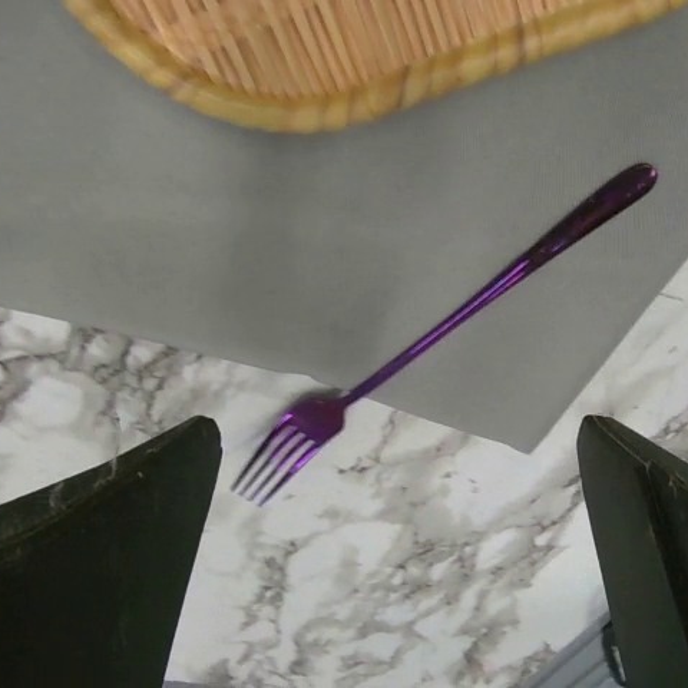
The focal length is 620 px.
For someone behind the camera facing the same way, is the handle on their left-hand side?
no

Suppose the handle is slid to the left in the camera's view while the gripper stays still. Relative to the gripper, is the handle moving toward it or away from it?
toward it

